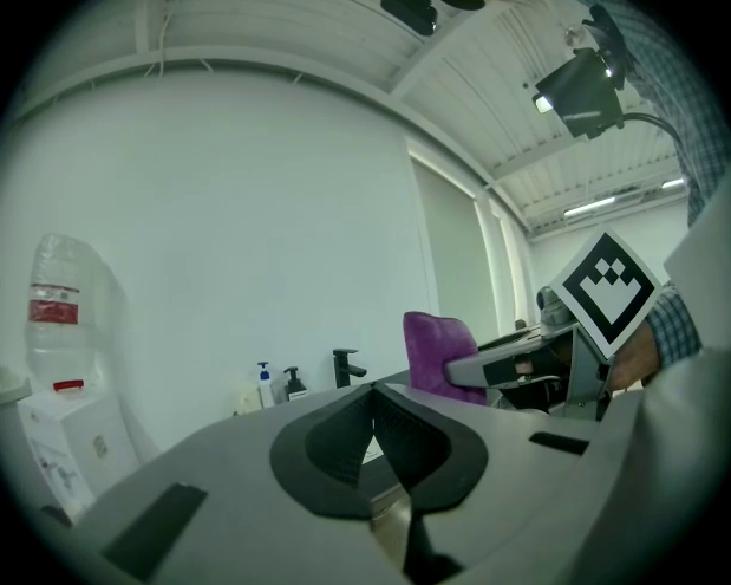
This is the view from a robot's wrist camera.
Q: Which is farther out, point (409,128) or the black soap dispenser @ (294,383)?
A: Point (409,128).
Q: Looking at this photo, is point (520,229) or the blue pump @ (263,385) farther from where the picture was taken?
A: Point (520,229).
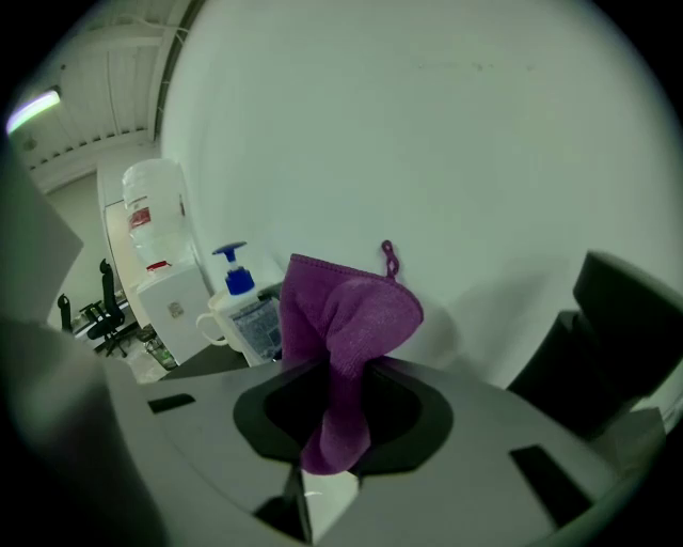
Q: Which is farther out, the dispenser @ (244,303) or the cloth @ (347,331)?
A: The dispenser.
Q: Looking at this photo, is point (215,348) or point (274,241) farther from where the picture was taken?
A: Point (215,348).
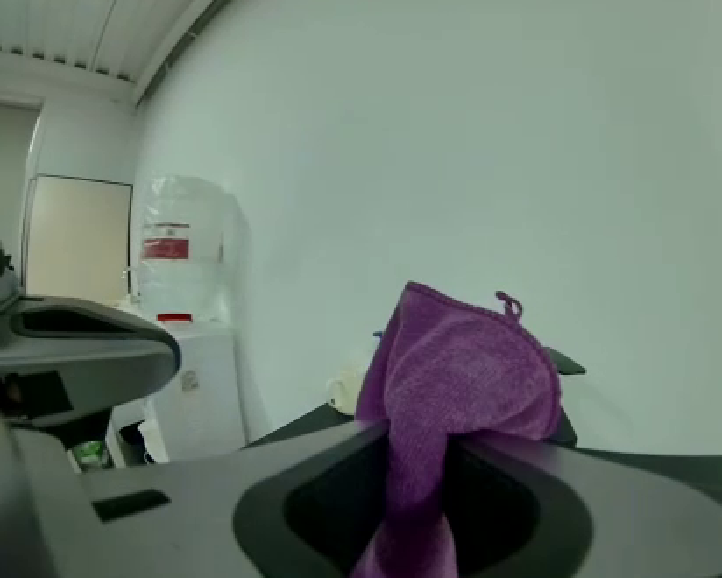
Q: Which is farther out, the cloth @ (453,380) or point (170,310)?
A: Point (170,310).
Q: Looking at this photo, is point (610,282) or point (481,191) farther from where the picture was taken?
A: Point (481,191).
